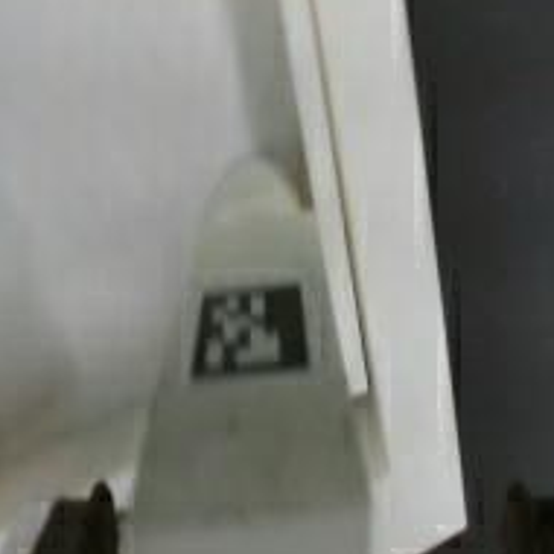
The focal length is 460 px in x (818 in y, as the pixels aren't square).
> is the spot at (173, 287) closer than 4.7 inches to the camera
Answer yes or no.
No.
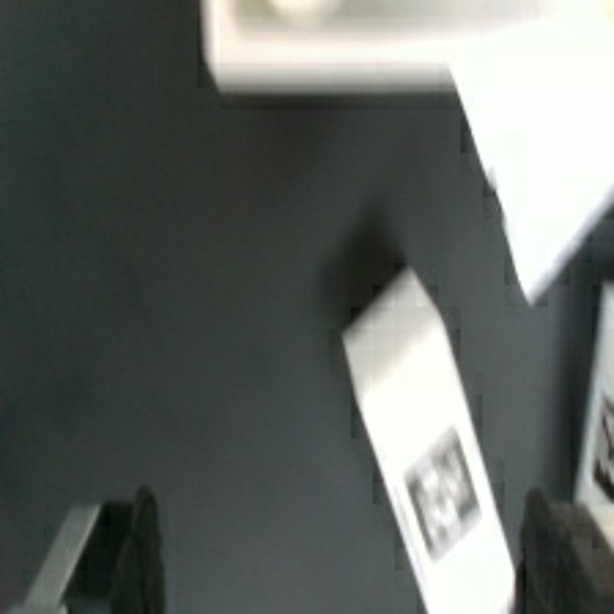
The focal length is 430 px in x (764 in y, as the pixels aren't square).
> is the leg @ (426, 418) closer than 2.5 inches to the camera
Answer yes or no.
No.
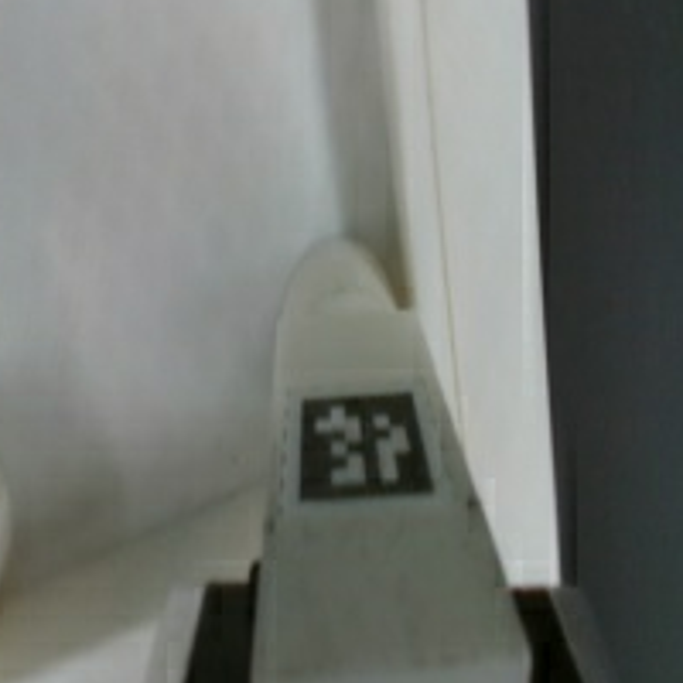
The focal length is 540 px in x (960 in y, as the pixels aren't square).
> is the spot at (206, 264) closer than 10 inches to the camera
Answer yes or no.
Yes.
